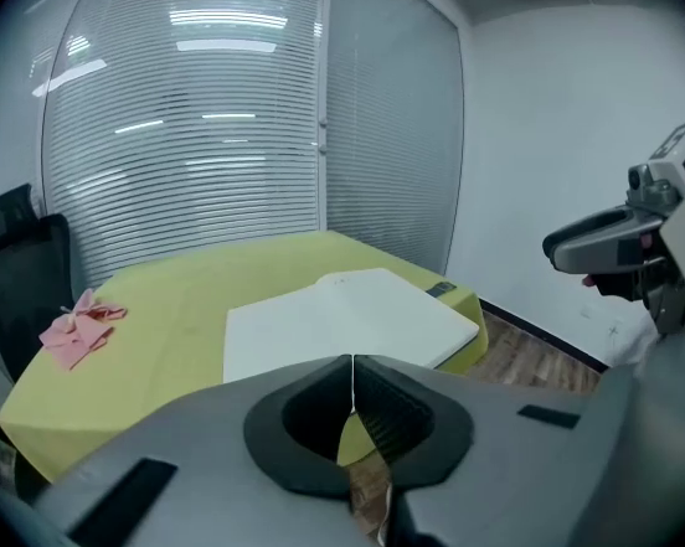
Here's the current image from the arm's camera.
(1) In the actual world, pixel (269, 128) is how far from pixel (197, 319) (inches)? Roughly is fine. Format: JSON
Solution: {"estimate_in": 24}
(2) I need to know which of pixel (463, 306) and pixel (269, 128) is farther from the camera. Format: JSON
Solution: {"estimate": "pixel (269, 128)"}
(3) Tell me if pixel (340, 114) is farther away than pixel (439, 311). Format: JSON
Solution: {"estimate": true}
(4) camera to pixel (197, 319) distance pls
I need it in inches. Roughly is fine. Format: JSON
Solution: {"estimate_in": 9}
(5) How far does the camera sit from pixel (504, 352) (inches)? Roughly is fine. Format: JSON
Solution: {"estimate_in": 38}
